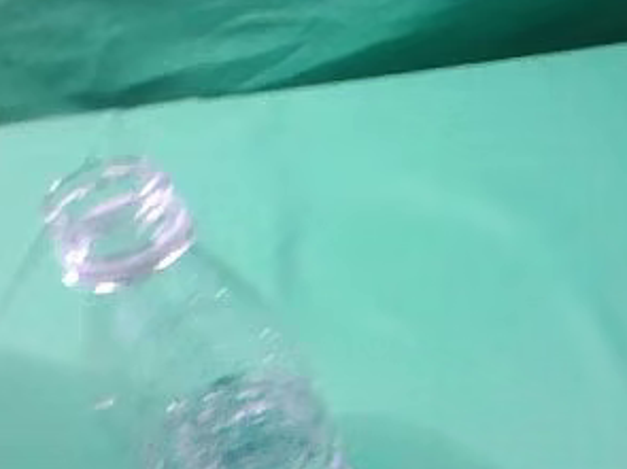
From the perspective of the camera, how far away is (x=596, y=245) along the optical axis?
461mm

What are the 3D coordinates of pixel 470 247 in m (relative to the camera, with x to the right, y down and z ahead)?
(0.074, 0.006, 0.487)

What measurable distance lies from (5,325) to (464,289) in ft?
0.77

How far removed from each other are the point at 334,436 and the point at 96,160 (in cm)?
31.3

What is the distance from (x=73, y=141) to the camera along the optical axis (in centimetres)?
69.4

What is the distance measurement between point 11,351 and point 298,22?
27.4 cm

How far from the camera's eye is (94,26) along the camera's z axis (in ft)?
2.31

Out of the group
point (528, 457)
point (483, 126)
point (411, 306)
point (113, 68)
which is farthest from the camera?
point (113, 68)

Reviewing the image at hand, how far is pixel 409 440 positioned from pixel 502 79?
27.3 cm

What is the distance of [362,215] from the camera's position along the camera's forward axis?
53.4 cm

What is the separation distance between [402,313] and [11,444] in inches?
7.06

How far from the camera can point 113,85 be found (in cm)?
72.8

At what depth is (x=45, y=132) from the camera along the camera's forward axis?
716mm

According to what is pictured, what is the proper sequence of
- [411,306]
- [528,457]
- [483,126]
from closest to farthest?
[528,457] < [411,306] < [483,126]

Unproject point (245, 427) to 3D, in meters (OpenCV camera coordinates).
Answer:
(-0.017, 0.048, 0.261)

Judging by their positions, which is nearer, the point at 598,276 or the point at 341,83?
the point at 598,276

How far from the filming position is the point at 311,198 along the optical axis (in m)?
0.56

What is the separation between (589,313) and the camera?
42.8 centimetres

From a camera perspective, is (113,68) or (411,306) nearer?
(411,306)

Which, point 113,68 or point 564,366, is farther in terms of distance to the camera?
point 113,68

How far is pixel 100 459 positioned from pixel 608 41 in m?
0.39

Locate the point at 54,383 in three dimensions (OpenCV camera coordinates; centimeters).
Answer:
(-11.9, 6.9, 49.3)

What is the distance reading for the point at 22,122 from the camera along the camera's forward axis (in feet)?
2.42
